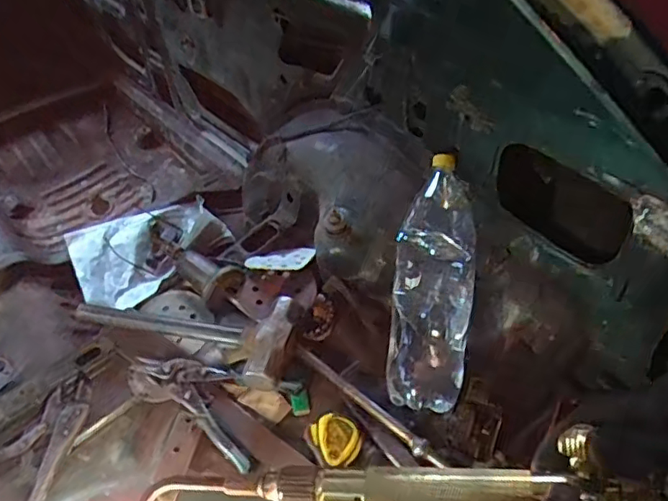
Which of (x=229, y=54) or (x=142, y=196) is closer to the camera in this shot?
(x=229, y=54)

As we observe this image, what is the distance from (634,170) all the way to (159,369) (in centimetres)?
63.8

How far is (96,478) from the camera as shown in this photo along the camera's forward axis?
29.79 inches

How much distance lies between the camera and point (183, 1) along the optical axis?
1.393 meters

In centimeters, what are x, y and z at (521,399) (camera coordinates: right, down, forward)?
(26.5, 21.1, 80.8)

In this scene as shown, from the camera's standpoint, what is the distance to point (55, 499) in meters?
0.739

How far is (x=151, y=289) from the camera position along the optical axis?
1.299 metres

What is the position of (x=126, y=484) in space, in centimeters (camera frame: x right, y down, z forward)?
(-27.5, 31.0, 75.7)

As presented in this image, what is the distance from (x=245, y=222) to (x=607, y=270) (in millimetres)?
870

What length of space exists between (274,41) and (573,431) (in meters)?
1.022

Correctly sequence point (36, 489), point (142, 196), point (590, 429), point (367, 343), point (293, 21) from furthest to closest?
point (142, 196)
point (293, 21)
point (367, 343)
point (36, 489)
point (590, 429)

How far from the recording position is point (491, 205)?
0.806 meters

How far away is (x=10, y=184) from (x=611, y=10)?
6.314ft

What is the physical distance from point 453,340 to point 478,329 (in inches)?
2.39

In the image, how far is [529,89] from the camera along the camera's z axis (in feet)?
2.024

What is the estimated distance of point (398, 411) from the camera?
2.494 feet

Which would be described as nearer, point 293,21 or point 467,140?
point 467,140

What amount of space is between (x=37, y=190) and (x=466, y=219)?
61.53 inches

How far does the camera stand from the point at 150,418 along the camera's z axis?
0.794 meters

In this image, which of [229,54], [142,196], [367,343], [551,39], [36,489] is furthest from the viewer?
[142,196]

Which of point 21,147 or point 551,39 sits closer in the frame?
point 551,39

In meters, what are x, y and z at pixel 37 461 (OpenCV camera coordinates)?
(-0.394, 0.281, 0.761)

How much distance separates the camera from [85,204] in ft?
5.821
